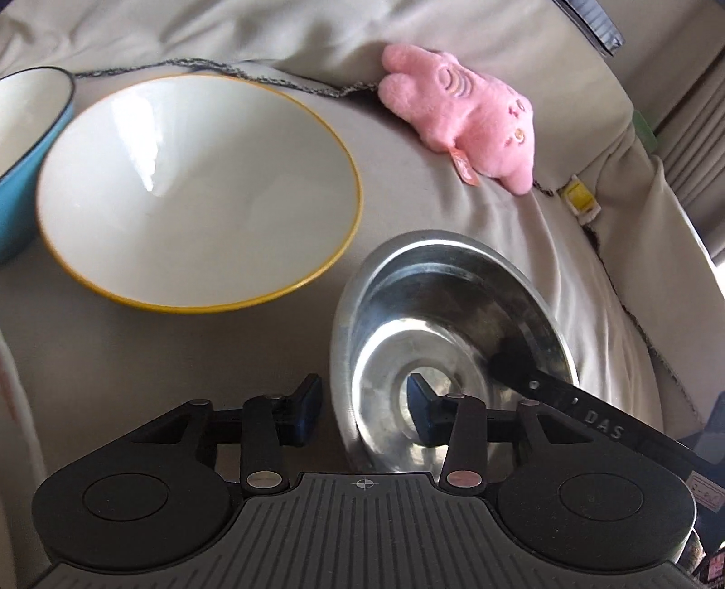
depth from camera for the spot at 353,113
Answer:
about 31.9 cm
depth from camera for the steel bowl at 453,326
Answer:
about 17.2 cm
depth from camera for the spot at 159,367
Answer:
about 14.1 cm
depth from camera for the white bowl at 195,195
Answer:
about 17.5 cm
